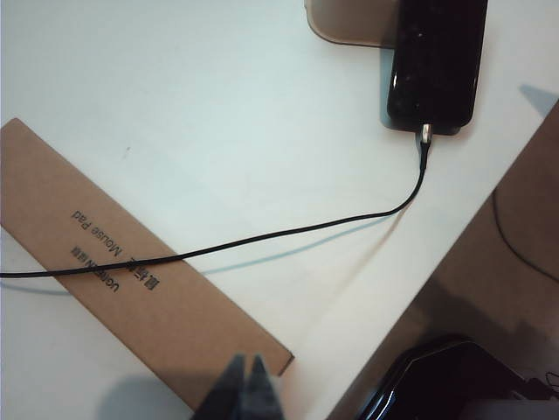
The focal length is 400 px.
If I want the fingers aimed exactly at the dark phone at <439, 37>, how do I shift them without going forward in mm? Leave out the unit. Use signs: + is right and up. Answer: [151, 40]
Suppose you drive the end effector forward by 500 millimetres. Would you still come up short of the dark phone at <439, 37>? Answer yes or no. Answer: No
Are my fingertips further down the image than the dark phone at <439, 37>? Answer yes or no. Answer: Yes
